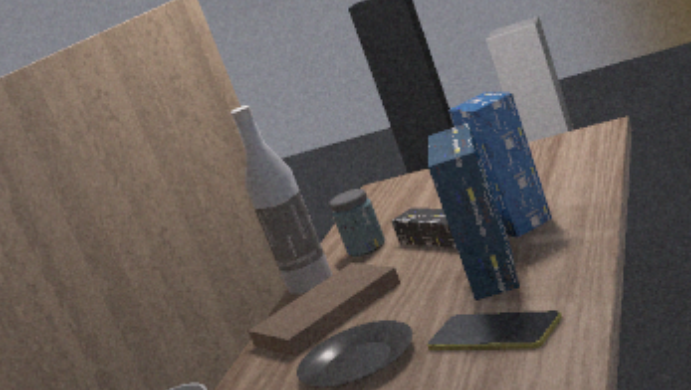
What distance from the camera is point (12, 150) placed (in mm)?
1366

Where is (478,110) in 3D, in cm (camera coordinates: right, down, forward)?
(18.8, -11.9, 139.0)

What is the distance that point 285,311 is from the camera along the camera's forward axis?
1.425m

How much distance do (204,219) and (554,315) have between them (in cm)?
81.2

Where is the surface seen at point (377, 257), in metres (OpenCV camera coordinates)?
(0.052, 0.101, 1.577)

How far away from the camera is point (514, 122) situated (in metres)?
1.417

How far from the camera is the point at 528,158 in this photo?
1.434m

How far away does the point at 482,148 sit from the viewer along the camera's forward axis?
1.414 metres

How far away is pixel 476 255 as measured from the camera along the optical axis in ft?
4.166

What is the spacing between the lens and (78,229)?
145.4 cm

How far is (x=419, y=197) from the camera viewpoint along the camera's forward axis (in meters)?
1.792
